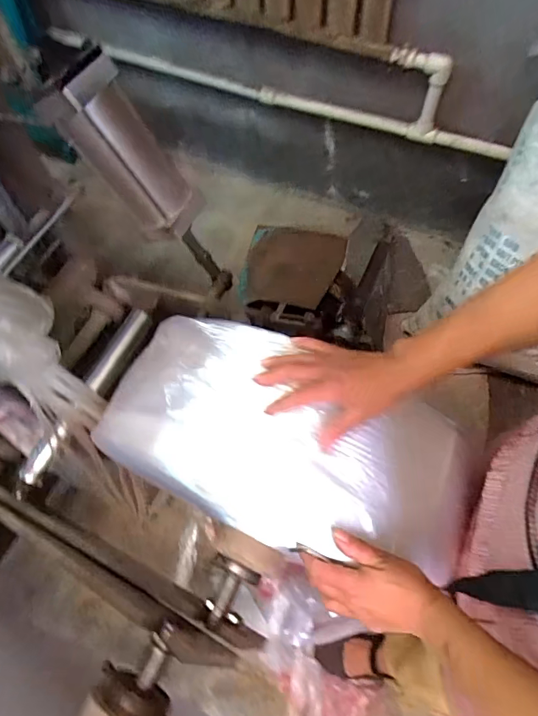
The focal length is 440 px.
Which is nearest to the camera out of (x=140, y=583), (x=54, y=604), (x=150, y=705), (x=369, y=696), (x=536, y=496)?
(x=536, y=496)

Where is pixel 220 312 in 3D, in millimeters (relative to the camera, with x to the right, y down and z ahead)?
(-104, -97, 944)

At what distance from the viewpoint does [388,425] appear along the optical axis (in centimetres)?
48.4

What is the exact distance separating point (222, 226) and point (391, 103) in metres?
0.662

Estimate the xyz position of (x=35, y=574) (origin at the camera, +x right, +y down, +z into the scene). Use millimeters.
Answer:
(-542, 504, 1021)

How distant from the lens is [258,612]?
3.020 feet

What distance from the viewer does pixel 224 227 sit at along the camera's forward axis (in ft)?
5.091

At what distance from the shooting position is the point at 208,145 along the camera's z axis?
1.443 m

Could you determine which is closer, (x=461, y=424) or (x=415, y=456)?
(x=415, y=456)

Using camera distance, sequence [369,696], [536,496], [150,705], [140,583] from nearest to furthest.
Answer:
1. [536,496]
2. [150,705]
3. [140,583]
4. [369,696]

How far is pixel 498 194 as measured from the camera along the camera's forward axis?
3.158ft

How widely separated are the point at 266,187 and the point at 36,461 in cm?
114.6

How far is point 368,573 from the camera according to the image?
1.365ft

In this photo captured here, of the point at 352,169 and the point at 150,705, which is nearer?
the point at 150,705

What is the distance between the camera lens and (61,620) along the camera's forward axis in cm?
99.6

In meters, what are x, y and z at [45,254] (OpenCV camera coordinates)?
(-0.537, -0.249, 1.058)

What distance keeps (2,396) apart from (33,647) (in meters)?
0.442

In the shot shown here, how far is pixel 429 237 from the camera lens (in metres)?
1.429

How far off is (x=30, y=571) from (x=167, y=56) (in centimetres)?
139.7

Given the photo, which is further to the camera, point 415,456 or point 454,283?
point 454,283

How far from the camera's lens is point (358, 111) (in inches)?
46.29

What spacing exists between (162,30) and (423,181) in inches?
32.82

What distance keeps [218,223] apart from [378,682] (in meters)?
1.370
